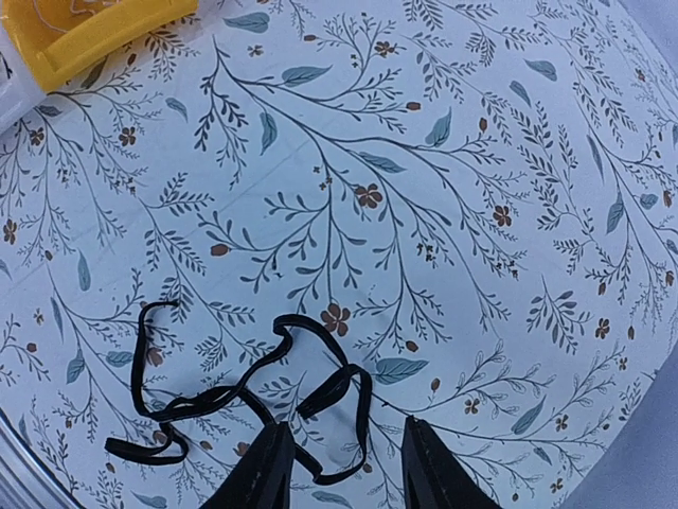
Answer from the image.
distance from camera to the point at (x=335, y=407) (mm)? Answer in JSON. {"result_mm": 207}
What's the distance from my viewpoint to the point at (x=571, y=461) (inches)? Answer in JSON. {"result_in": 8.6}
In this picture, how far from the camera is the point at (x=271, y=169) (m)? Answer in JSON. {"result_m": 0.210}
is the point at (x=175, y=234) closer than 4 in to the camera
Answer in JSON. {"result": false}
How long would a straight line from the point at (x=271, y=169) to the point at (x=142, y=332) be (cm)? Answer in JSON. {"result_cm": 12.7}
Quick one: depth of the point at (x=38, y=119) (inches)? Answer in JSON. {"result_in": 7.7}
